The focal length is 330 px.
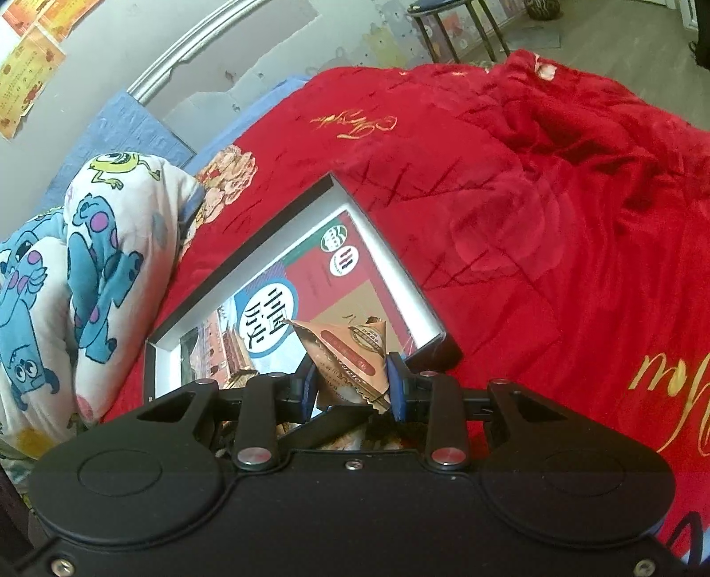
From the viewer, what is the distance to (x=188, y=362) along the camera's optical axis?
0.347 metres

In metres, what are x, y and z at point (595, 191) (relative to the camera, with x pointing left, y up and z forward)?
(-0.173, 0.063, 0.184)

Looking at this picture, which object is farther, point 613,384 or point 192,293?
point 192,293

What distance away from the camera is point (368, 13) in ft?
3.410

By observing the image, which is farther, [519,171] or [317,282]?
[317,282]

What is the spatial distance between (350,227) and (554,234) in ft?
0.595

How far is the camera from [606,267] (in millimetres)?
161

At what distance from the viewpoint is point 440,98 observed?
35.4 cm

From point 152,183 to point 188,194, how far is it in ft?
0.308

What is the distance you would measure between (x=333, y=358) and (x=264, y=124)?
673 mm

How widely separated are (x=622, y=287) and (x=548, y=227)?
0.223ft

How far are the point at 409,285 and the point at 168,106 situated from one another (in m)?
1.142

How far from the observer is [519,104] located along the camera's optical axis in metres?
0.246

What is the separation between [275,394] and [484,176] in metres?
0.237

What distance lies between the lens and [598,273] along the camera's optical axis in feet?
0.535

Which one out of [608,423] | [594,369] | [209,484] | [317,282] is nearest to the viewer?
[209,484]

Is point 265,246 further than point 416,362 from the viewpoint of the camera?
Yes

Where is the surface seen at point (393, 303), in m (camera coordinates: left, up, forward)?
(-0.029, -0.017, 0.242)

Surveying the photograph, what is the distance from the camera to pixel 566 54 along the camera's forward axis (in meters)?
1.023

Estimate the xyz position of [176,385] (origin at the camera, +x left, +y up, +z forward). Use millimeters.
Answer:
(211, -127, 341)

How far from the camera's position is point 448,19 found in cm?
116.2

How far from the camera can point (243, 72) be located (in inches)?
38.54

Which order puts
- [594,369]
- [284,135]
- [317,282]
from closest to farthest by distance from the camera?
[594,369]
[317,282]
[284,135]
